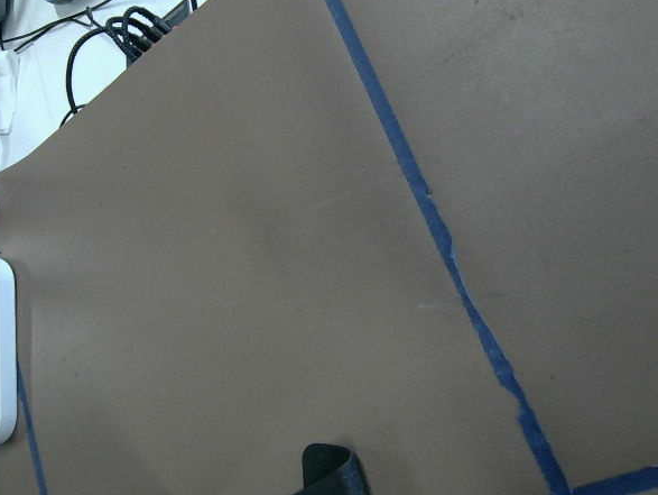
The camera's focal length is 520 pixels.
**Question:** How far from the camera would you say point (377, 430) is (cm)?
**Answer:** 31.3 centimetres

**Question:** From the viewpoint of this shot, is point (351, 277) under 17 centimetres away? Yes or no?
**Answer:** no

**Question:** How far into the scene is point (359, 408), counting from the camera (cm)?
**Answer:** 31.9 centimetres

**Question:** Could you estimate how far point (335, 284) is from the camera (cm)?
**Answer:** 33.3 centimetres

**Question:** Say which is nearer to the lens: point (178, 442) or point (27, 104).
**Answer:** point (178, 442)

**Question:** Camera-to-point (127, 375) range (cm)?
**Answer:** 41.1 centimetres

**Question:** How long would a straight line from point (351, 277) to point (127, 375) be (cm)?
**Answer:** 21.0 centimetres

